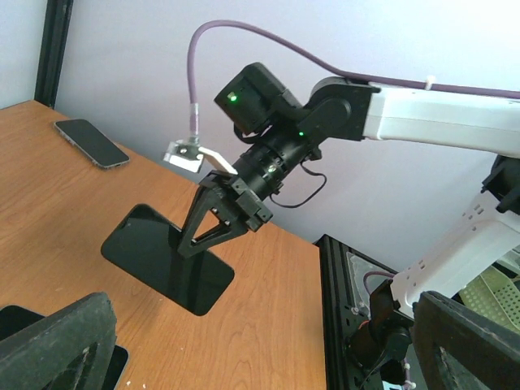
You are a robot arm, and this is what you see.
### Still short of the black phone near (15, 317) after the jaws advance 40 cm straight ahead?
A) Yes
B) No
B)

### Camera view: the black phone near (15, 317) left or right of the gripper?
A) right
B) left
B)

